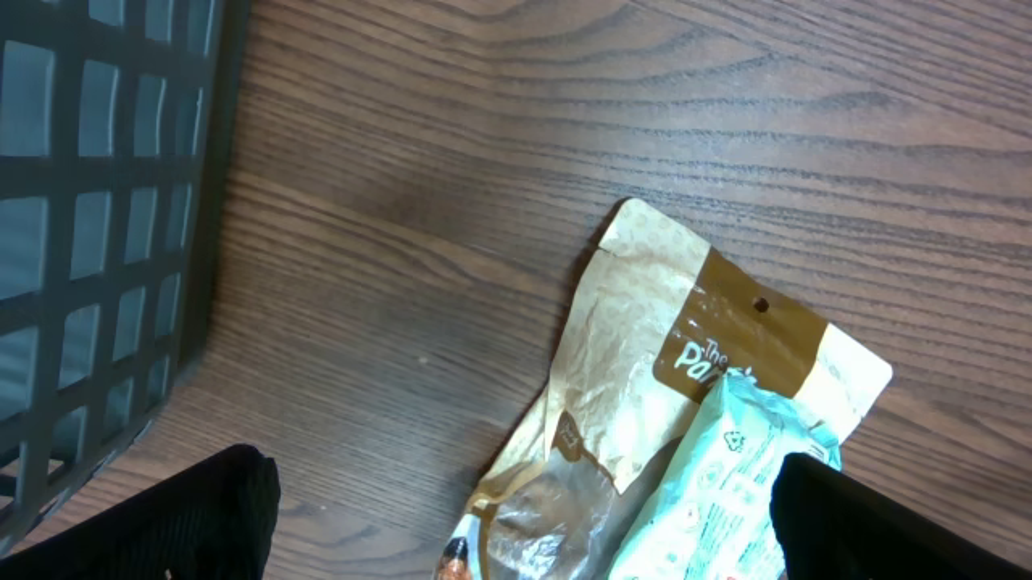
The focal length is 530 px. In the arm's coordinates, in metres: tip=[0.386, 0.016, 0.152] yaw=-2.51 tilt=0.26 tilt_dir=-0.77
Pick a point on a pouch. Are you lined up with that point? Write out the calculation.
Pouch: pixel (661, 323)
Going straight down, the gripper lands at: (530, 297)
Gap right in the picture ~ 0.056 m
Gap up in the picture ~ -0.004 m
Picture right, in the arm's axes = (cos(yaw), sin(yaw)) = (cos(-2.51), sin(-2.51)) = (-0.807, -0.590)
Picture up, in the arm's axes = (-sin(yaw), cos(yaw)) = (0.590, -0.807)
Move = gap right * picture right + gap up * picture up = 0.056 * (-0.807, -0.590) + (-0.004) * (0.590, -0.807) = (-0.048, -0.030) m
New position = tip + move = (0.386, 0.016) + (-0.048, -0.030) = (0.338, -0.014) m
Length of the move = sqrt((-0.048)**2 + (-0.030)**2) = 0.057 m
Lined up (within 0.02 m)? 0.057 >= 0.02, so no
